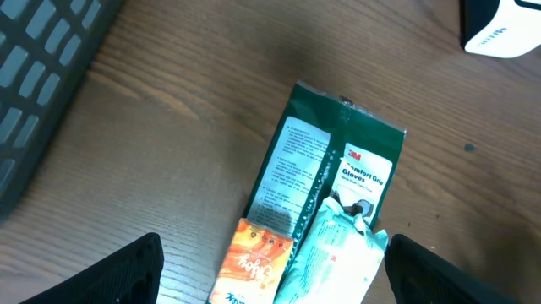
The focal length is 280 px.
**Say whether the green glove pack seen at 330,177 sits closer to the lens than the surface at 401,289 does. Return a boolean.**
False

**Which sits further from the lens, the surface at 107,230 or the surface at 518,46? Answer in a sentence.**
My answer is the surface at 518,46.

**I need the actual distance from the surface at 518,46 to the green glove pack seen at 330,177, not the on-screen one. Roughly is fine. Answer in a sentence.**
It comes to 30 cm.

**How far away from the viewer does the surface at 289,100 sit? Roughly is fine. Tell me briefly.**
Maybe 30 cm.

**camera to the surface at 510,82 distance pls
Roughly is fine. Tell me briefly.**
Looks like 36 cm.

**what's the real distance the surface at 289,100 to the surface at 107,230
Roughly is fine. Tell me briefly.**
Estimated: 22 cm.

**Are the camera and the surface at 467,168 more than 22 cm apart? Return a boolean.**
True

**Does the surface at 339,78 lie beyond 19 cm of the camera? Return a boolean.**
True

